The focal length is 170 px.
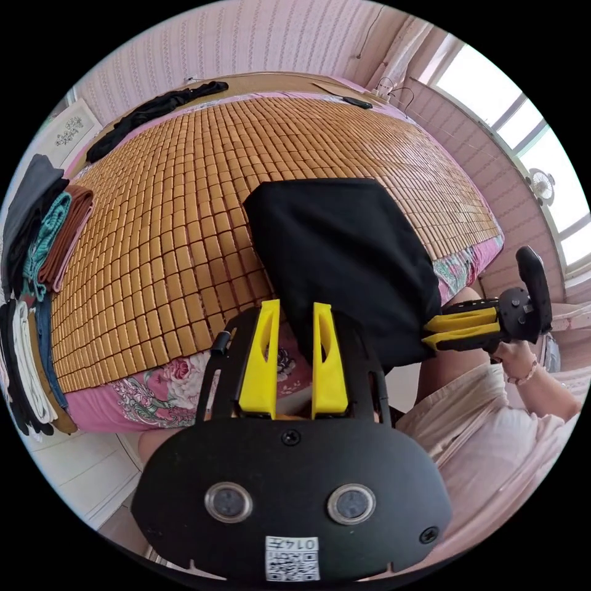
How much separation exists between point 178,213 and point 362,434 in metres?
0.374

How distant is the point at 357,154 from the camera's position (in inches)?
14.28

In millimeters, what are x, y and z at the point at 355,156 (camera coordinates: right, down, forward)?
(154, -394, 360)

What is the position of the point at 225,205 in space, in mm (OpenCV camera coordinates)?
(-132, -167, 264)

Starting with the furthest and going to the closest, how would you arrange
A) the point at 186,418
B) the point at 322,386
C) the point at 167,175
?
the point at 167,175 → the point at 186,418 → the point at 322,386

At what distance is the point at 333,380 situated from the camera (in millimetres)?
70

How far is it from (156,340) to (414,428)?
1.508ft

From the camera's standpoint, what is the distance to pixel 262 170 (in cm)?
29.7

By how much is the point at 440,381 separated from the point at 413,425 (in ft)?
0.335

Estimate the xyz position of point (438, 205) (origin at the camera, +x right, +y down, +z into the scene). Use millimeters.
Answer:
(419, -283, 370)

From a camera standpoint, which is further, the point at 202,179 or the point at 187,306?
the point at 202,179

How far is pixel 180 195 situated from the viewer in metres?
0.255

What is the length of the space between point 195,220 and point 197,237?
0.124ft

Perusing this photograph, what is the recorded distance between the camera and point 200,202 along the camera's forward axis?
259mm

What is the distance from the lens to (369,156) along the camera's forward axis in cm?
36.8

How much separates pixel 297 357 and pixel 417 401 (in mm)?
299

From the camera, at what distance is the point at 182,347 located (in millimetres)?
206

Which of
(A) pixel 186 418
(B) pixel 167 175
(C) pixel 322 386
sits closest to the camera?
(C) pixel 322 386

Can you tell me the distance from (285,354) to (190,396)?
0.158 meters

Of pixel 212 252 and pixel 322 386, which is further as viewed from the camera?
pixel 212 252

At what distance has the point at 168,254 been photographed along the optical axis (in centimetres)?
22.9

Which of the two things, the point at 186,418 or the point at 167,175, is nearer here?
the point at 186,418

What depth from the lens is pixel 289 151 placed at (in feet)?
1.082
